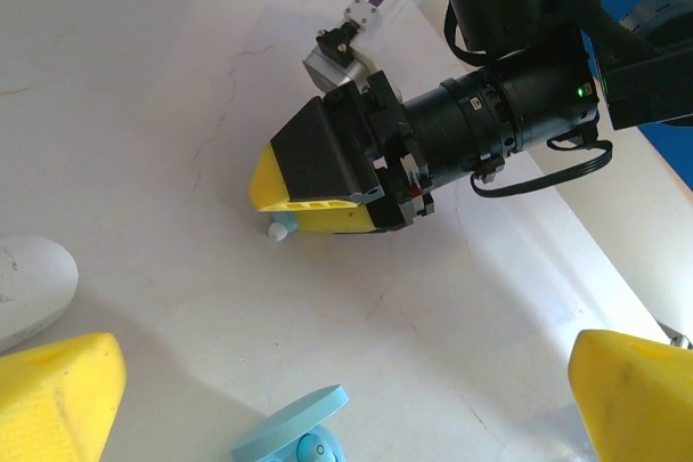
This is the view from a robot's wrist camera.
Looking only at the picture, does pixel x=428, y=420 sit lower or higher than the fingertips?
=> In the picture, pixel x=428, y=420 appears lower than the fingertips.
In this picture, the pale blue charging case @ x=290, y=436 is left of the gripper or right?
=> With the gripper as reference, the pale blue charging case @ x=290, y=436 sits to the left.
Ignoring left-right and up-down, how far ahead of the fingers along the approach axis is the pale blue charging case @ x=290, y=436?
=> Moving straight along its axis, the tool tip reaches the level of the pale blue charging case @ x=290, y=436 after 0.051 m.
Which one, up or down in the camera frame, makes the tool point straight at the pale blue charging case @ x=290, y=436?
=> As shown by the wrist cam, the gripper reaches the pale blue charging case @ x=290, y=436 in aim by moving down.
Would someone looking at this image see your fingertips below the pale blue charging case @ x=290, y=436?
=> No.
